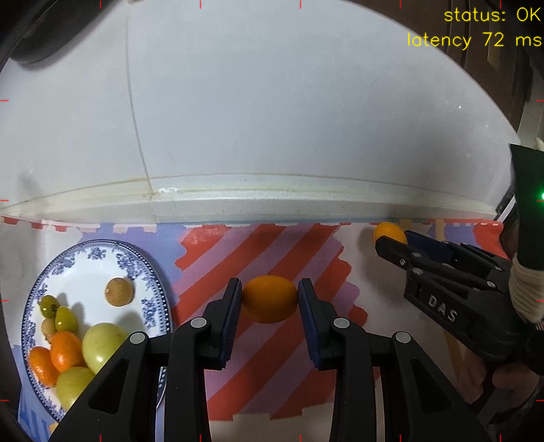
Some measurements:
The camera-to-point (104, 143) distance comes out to 5.8 in.
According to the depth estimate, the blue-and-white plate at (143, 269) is 6.8 in from the camera.
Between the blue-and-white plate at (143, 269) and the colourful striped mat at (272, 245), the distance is 5.3 in.
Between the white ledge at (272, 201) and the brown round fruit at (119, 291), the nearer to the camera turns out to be the brown round fruit.
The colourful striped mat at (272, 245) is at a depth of 8.6 in.
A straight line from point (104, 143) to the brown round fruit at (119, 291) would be 5.7 in long.
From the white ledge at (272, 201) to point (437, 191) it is 10.2 in.
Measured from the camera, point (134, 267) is 6.8 in away.
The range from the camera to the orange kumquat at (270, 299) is 4.4 in.
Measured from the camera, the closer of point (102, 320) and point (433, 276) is point (433, 276).
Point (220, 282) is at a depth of 7.4 in.
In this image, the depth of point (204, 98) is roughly 5.5 in.
